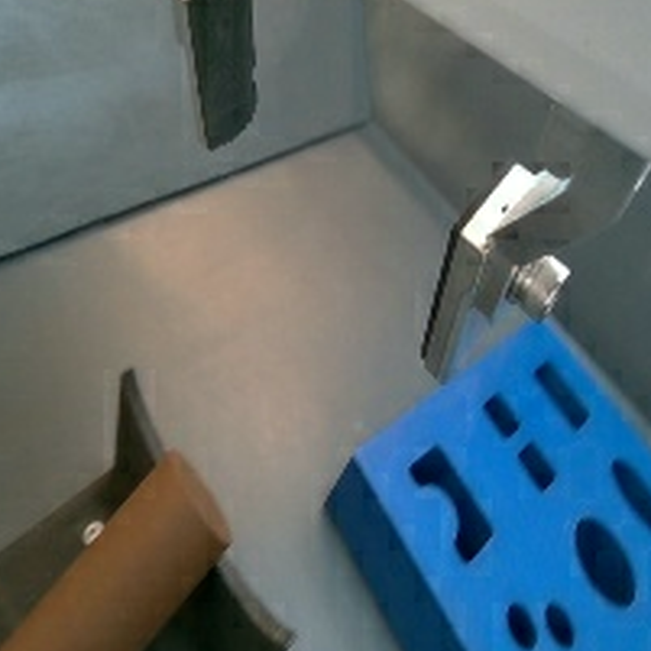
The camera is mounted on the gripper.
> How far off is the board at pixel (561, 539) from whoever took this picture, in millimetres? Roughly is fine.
319 mm
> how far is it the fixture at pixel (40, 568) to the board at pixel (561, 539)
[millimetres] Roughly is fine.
297 mm
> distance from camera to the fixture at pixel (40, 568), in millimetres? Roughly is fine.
243 mm
